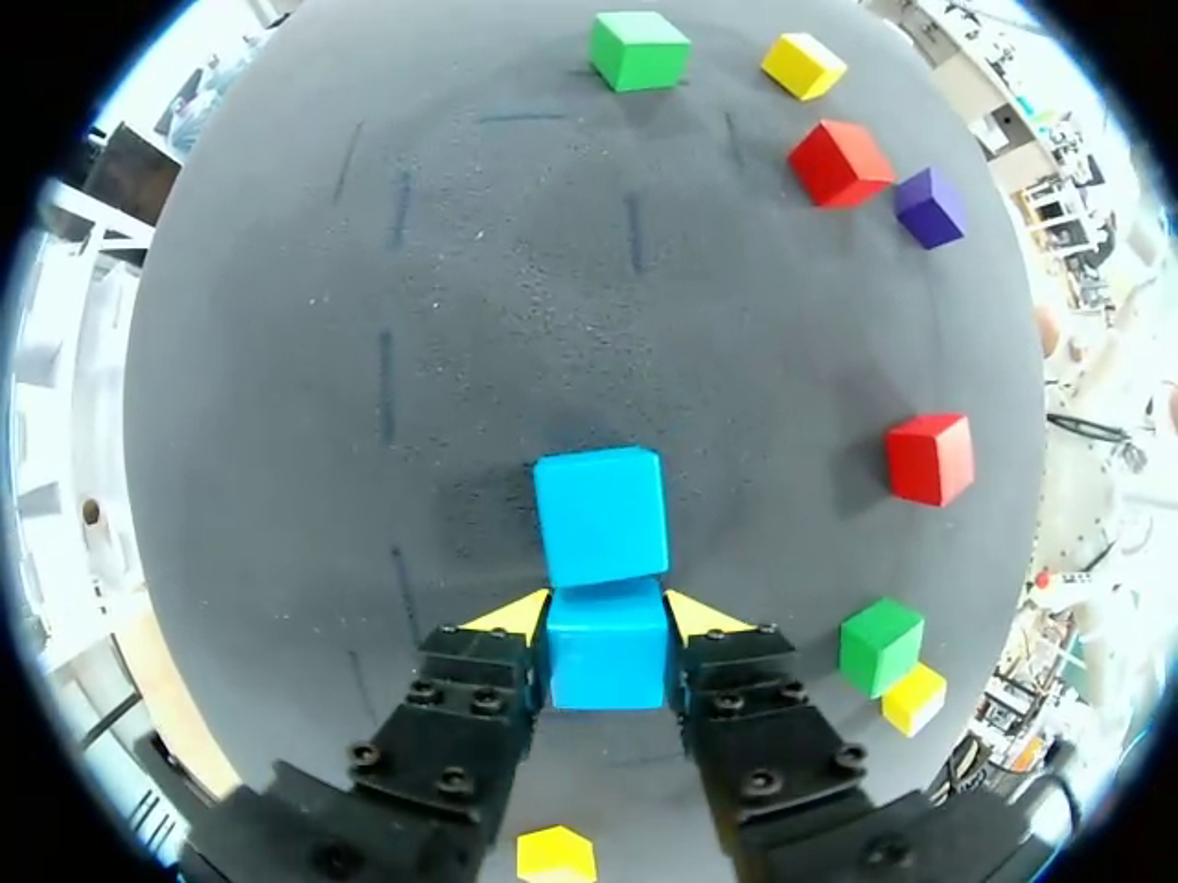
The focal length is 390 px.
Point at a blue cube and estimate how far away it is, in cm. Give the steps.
Position in the image: (599, 497)
Endpoints: (542, 523), (663, 510)
Apparent span = sqrt((663 - 542)**2 + (523 - 510)**2) = 122 px
True span ~ 2.9 cm
Depth = focal length * true span / apparent span = 390 * 2.9 / 122 = 9.3 cm
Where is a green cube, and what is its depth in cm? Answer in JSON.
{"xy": [880, 635], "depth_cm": 11.7}
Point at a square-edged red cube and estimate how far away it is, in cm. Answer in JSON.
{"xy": [930, 449], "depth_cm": 10.9}
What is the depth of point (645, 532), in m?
0.091
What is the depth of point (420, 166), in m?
0.104
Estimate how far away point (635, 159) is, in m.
0.114
